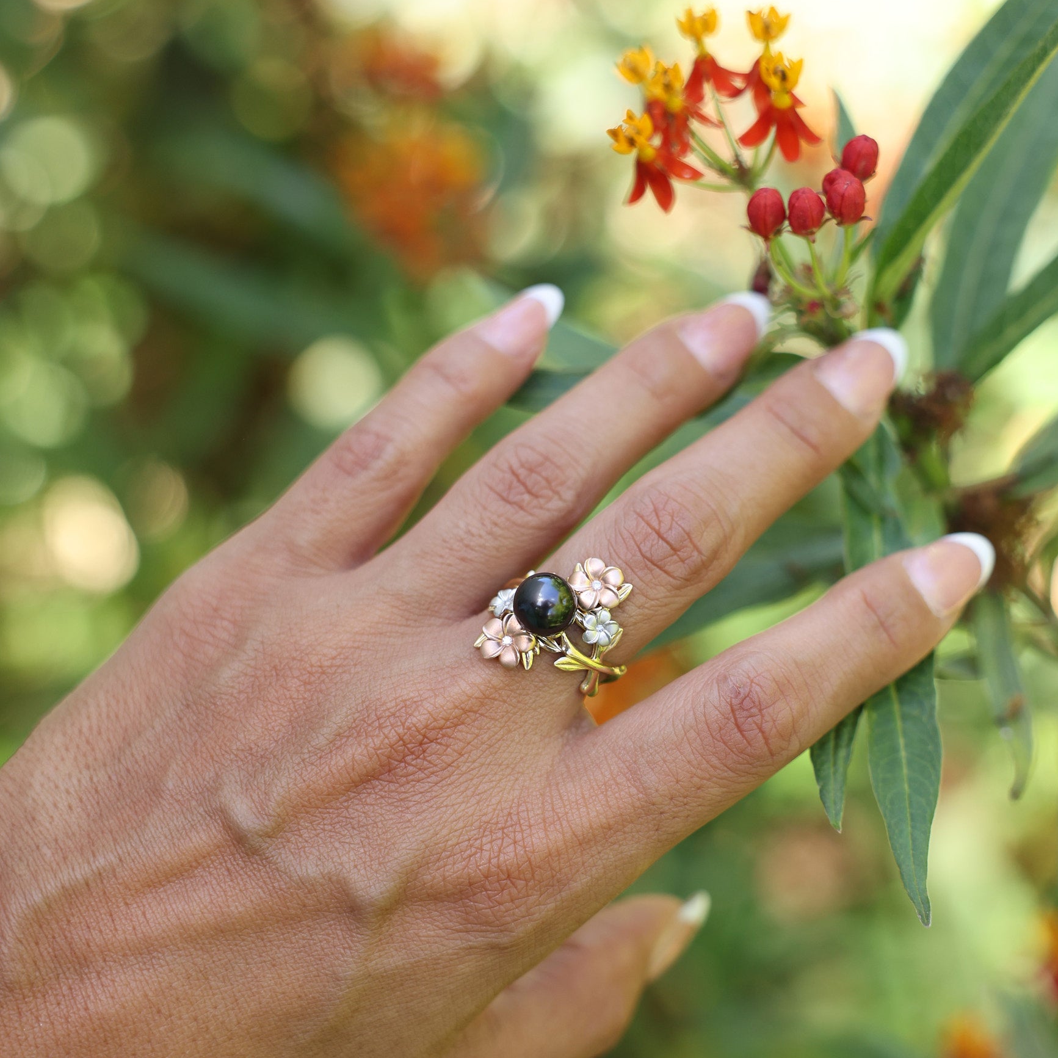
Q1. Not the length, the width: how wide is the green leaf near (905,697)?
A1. Edge to edge, the green leaf near (905,697) spans 1.1 centimetres.

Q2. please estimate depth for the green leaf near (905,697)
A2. In camera coordinates, the green leaf near (905,697) has a depth of 24.1 centimetres.

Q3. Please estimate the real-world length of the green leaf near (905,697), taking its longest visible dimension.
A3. End to end, the green leaf near (905,697) spans about 7.6 centimetres.

